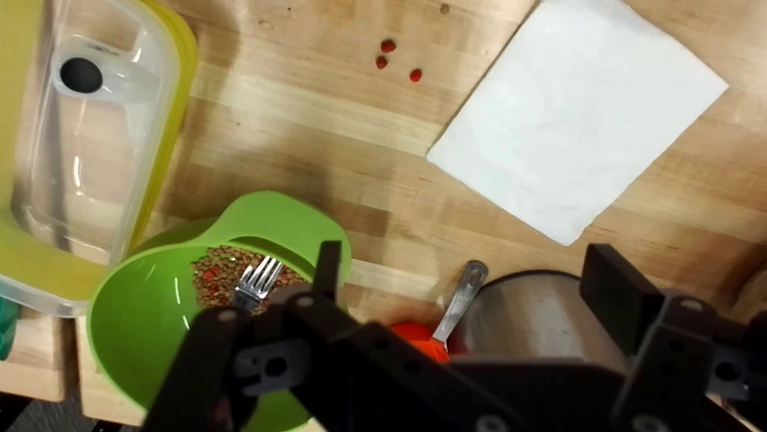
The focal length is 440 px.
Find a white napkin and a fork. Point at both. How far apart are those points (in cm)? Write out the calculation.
White napkin: at (579, 114), depth: about 31.6 cm
Fork: at (259, 280), depth: about 37.2 cm
Difference across the image: about 27.6 cm
Depth difference = 37.2 - 31.6 = 5.6 cm
Distance = sqrt(difference across the image^2 + depth difference^2) = sqrt(27.6^2 + 5.6^2) = 28.2 cm
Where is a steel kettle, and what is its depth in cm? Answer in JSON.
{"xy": [533, 315], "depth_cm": 34.4}
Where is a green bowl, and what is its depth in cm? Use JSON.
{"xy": [135, 312], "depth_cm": 34.5}
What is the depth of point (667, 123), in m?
0.317
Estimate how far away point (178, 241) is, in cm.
27.5
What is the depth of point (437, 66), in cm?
30.5
